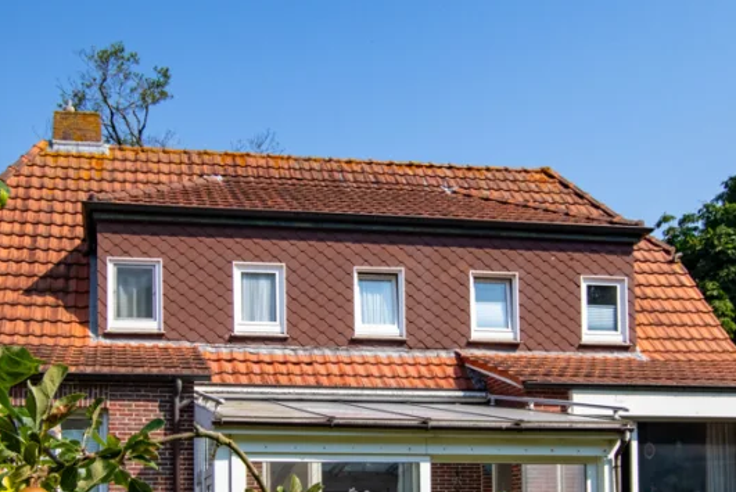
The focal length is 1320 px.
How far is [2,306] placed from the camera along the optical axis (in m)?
17.7

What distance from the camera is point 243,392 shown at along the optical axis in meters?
17.0

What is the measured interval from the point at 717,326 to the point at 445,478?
16.1 feet

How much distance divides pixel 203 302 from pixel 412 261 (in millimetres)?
3051

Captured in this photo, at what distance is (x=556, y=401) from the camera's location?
15326mm

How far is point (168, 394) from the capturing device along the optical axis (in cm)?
1619

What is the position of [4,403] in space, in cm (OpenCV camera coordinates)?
(-58, 25, 211)

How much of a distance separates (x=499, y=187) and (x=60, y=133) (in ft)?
23.4

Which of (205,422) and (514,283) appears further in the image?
(514,283)

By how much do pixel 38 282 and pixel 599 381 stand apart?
768 cm

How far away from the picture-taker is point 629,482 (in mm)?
17110

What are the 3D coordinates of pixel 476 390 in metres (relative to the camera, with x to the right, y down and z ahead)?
(1.49, 1.99, 18.14)

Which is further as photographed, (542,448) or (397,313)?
(397,313)

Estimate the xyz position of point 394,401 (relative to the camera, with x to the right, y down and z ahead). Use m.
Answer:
(0.35, 2.05, 17.43)

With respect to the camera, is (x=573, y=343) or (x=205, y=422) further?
(x=573, y=343)

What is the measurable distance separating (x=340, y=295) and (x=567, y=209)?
14.9ft

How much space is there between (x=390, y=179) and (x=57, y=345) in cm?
664

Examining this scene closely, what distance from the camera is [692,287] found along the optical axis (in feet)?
67.8

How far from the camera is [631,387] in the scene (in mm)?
16839

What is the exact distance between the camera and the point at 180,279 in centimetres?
1788

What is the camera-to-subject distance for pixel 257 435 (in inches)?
545
